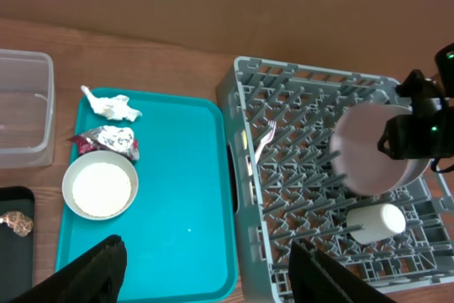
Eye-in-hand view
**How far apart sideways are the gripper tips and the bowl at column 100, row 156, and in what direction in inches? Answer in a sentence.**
The horizontal offset in the image from the tool tip to the bowl at column 100, row 156 is 7.5 inches to the left.

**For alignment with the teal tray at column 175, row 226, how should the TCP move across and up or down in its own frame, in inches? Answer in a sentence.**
The in-plane displacement from the gripper axis to the teal tray at column 175, row 226 amounts to 2.4 inches to the left and 10.8 inches down.

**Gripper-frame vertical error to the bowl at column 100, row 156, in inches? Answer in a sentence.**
The up/down move of the end effector in its own frame that lines it up with the bowl at column 100, row 156 is 5.7 inches down.

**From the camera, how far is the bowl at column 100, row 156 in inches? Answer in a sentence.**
The bowl at column 100, row 156 sits 18.9 inches from the camera.

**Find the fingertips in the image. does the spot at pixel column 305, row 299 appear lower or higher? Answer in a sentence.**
The spot at pixel column 305, row 299 is lower in the image.

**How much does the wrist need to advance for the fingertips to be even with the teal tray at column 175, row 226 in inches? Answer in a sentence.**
Depth-wise, along the approach, the teal tray at column 175, row 226 lies in front of the fingers by 12.7 inches.

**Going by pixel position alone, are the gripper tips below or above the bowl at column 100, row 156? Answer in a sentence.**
In the photo, the gripper tips are below the bowl at column 100, row 156.

